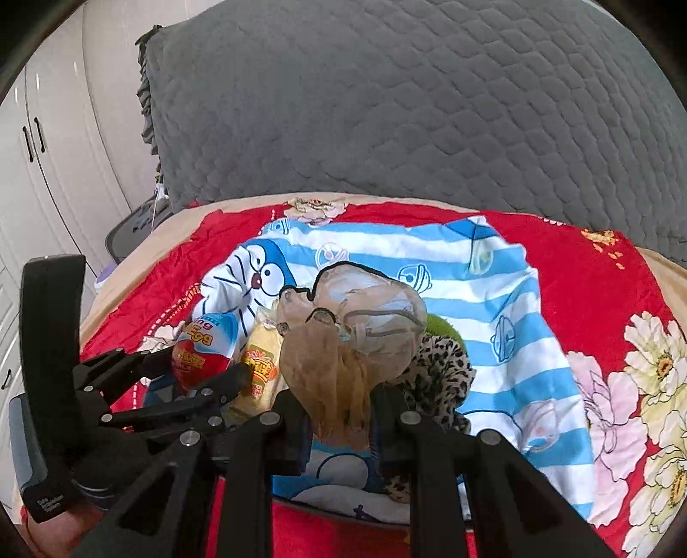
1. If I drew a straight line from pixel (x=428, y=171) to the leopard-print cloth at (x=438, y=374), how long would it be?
15.0 inches.
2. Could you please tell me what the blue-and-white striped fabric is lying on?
Red floral bedding
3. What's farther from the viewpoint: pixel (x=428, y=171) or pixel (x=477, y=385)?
Pixel (x=428, y=171).
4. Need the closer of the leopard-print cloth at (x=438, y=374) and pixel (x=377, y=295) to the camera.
Pixel (x=377, y=295).
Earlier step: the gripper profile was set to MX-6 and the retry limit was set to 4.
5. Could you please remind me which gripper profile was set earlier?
MX-6
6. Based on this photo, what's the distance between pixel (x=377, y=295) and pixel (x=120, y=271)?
22.3 inches.
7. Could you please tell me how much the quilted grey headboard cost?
I'm sorry, but the photo can't show what the headboard cost.
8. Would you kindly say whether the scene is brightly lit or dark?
The scene is brightly and fairly evenly lit.
